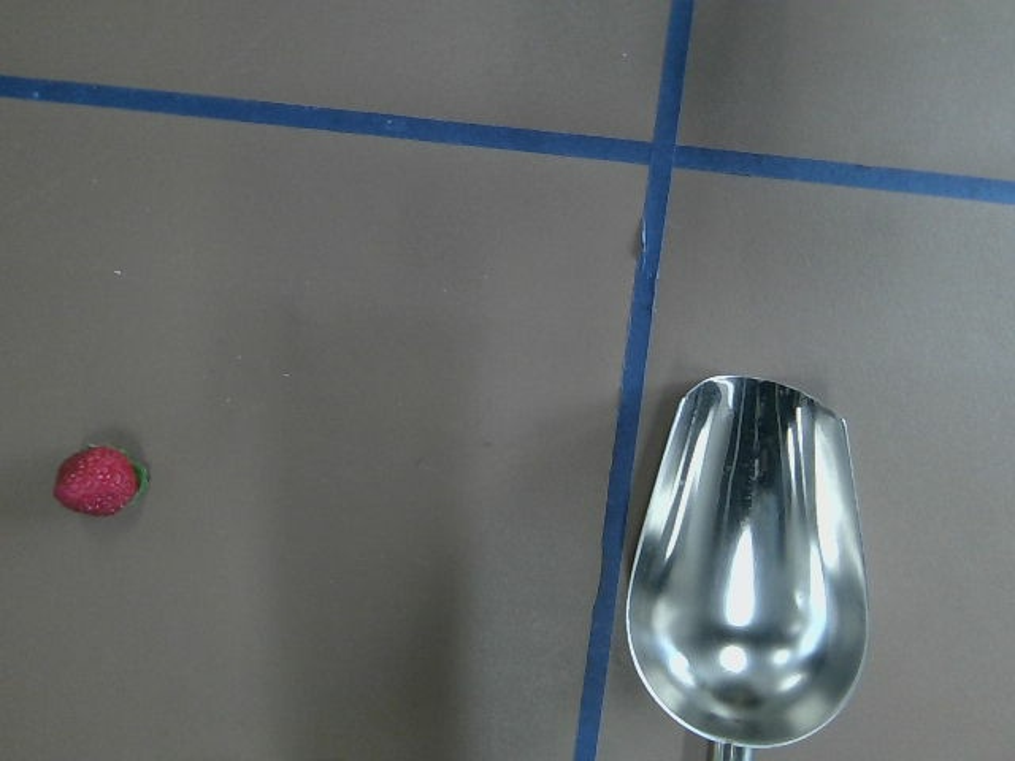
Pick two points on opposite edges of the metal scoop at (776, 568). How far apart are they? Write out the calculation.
True span ≈ 9.7 cm
Edge pixels: (633, 568), (865, 568)
Apparent span = 865 - 633 = 232 px
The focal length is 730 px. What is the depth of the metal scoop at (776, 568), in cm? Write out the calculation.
Depth = focal length · true span / apparent span = 730 · 9.7 / 232 = 30.5 cm
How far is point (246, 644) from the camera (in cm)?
34.3
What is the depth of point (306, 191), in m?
0.331
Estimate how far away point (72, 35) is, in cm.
33.2
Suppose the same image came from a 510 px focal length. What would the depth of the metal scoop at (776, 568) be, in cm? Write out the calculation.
Depth = focal length · true span / apparent span = 510 · 9.7 / 232 = 21.3 cm
